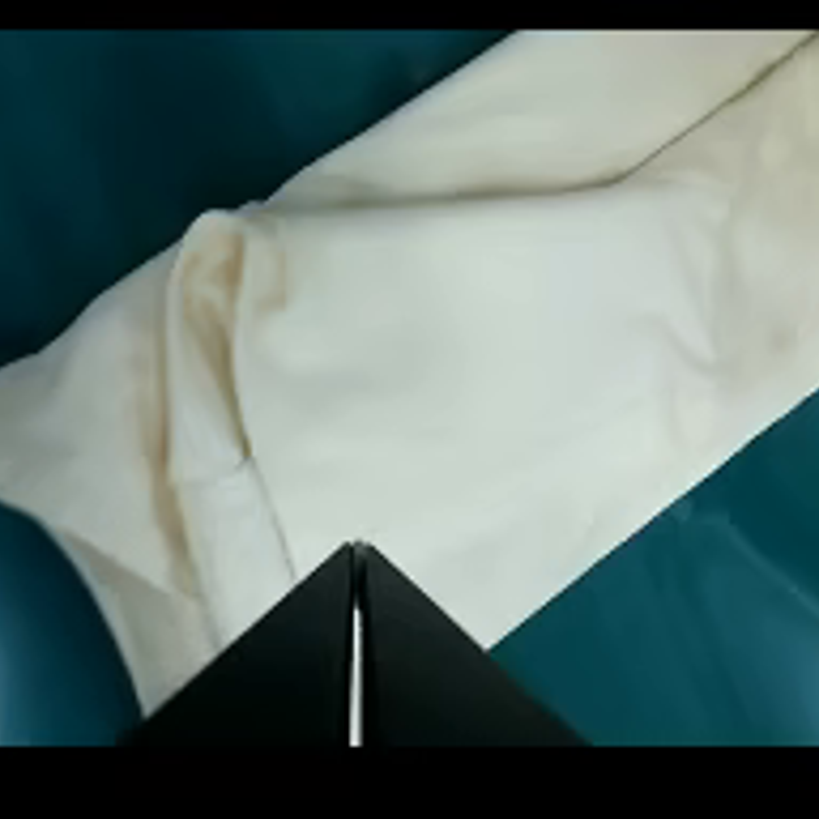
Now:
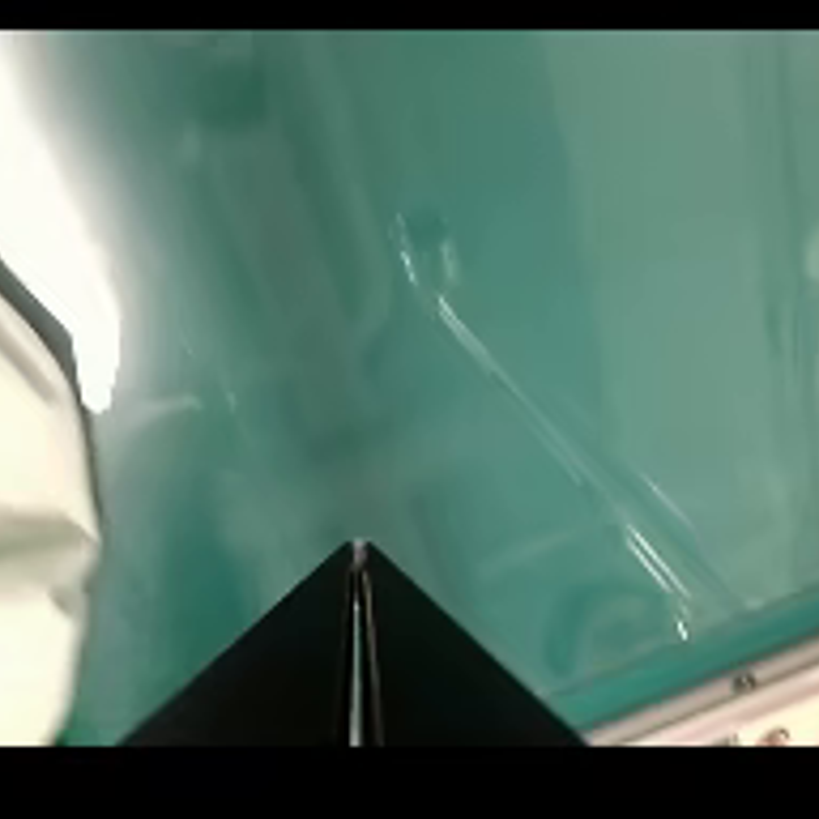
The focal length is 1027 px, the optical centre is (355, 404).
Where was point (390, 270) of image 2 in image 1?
out of view
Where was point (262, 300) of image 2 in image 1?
out of view
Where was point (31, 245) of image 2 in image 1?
out of view
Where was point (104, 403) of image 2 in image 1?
out of view
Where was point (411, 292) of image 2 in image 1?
out of view
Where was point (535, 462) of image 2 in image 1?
out of view
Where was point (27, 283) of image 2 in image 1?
out of view
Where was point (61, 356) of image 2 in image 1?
out of view
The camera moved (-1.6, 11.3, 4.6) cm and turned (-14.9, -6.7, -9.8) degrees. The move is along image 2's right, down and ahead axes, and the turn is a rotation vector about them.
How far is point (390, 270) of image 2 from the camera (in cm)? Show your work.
Match in image 1: out of view, so can't triangulate
Depth by eye ≈ 35.4 cm
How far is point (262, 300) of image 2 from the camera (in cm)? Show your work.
Match in image 1: out of view, so can't triangulate
Depth by eye ≈ 35.0 cm
